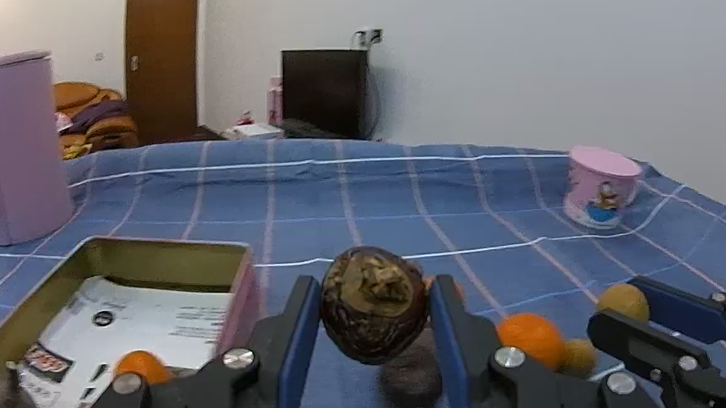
With view-space z negative in front of the camera, would the orange @ (531,333) or the dark brown fruit @ (376,307) have a z of greater magnitude? Answer the dark brown fruit @ (376,307) or the orange @ (531,333). -> The orange
Suppose a caption reads 'the dark brown fruit @ (376,307) appears on the right side of the orange @ (531,333)'. Is the caption in error? -> Yes
If the image were flipped left-to-right, on which side of the orange @ (531,333) would the dark brown fruit @ (376,307) be, right or left? -> Right
Of the dark brown fruit @ (376,307) and the orange @ (531,333), is the dark brown fruit @ (376,307) the one that isn't nearer the camera? -> No
Which half of the photo could be discarded by mistake without losing the pink tin @ (603,178), right or left? -> Left
Does the pink tin @ (603,178) appear somewhere other than left of the photo's centre? -> Yes
